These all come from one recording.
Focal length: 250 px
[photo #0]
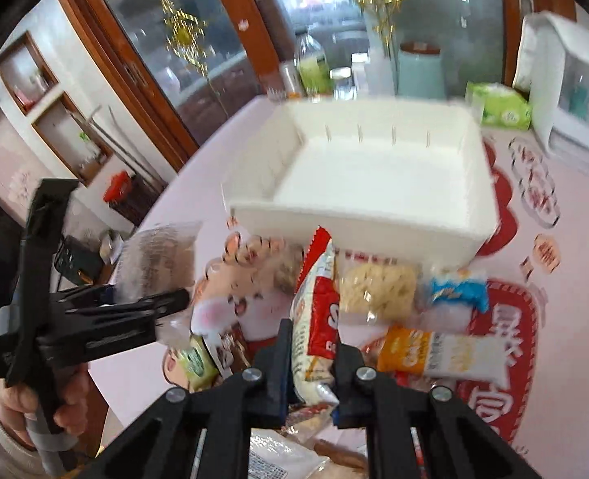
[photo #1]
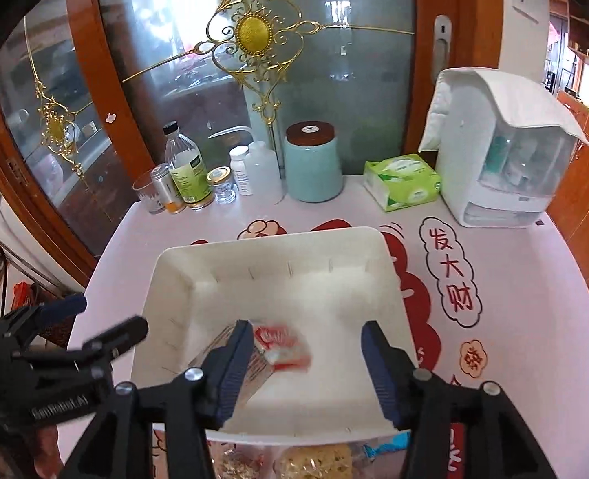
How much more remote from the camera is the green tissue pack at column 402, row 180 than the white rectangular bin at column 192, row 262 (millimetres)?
58 millimetres

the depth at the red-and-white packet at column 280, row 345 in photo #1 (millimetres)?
307 millimetres

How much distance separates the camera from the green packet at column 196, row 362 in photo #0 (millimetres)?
258 millimetres

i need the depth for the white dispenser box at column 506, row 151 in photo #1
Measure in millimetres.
276 millimetres

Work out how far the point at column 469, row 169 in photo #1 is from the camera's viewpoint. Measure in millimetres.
321 millimetres

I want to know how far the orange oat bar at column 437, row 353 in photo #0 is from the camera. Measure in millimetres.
171 millimetres

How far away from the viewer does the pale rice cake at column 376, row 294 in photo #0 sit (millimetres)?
230 millimetres

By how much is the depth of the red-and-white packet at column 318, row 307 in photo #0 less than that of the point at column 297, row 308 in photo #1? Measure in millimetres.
251 millimetres

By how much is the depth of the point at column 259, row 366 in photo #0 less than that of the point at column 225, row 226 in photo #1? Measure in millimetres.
394 millimetres

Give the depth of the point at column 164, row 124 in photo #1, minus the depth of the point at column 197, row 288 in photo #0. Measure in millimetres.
124 millimetres

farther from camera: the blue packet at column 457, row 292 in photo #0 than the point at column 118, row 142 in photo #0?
nope

